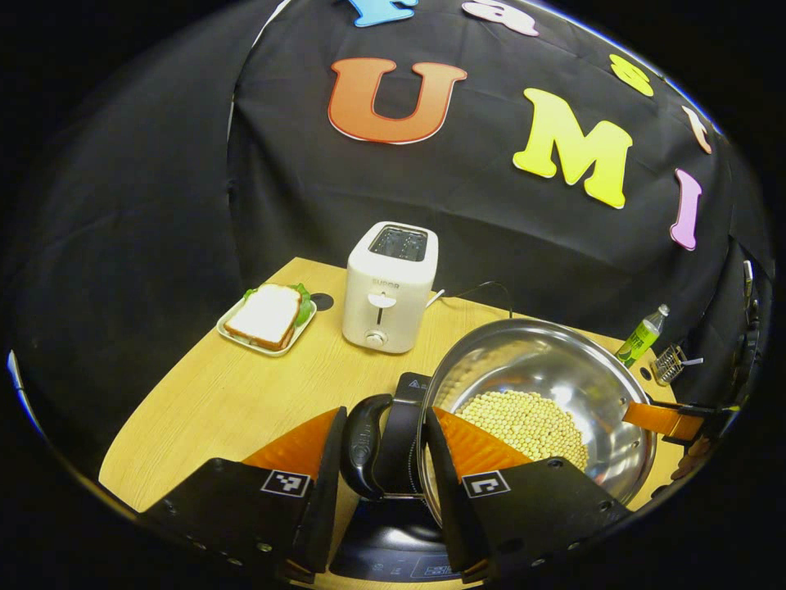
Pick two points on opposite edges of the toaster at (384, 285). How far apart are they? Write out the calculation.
Actual span ≈ 11.4 cm
Opposite edges: (346, 276), (429, 296)
Apparent span = √((429 - 346)² + (296 - 276)²) = 85 px
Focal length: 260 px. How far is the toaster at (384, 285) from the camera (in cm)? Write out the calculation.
Distance = focal length × actual span / apparent span = 260 × 11.4 / 85 = 34.9 cm
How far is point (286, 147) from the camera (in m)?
0.490
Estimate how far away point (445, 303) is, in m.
0.558
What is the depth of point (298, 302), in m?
0.407
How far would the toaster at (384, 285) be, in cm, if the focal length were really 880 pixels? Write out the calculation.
Distance = focal length × actual span / apparent span = 880 × 11.4 / 85 = 118.0 cm
